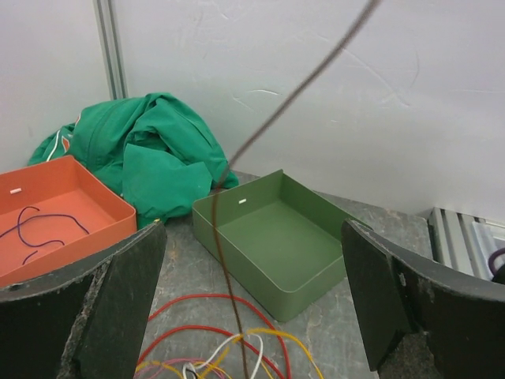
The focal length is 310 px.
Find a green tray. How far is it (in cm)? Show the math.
Pixel: (279, 229)
Edge pixels: (235, 187), (331, 286)
Size in pixels = √((331 − 235)² + (286 − 187)²) = 138 px
Physical size ≈ 20.5 cm
Distance = focal length × physical size ÷ size in pixels = 310 × 20.5 ÷ 138 = 46.1 cm
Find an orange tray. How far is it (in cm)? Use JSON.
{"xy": [58, 185], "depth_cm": 51.7}
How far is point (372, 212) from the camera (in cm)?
57.5
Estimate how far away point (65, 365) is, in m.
0.072
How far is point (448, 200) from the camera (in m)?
0.584
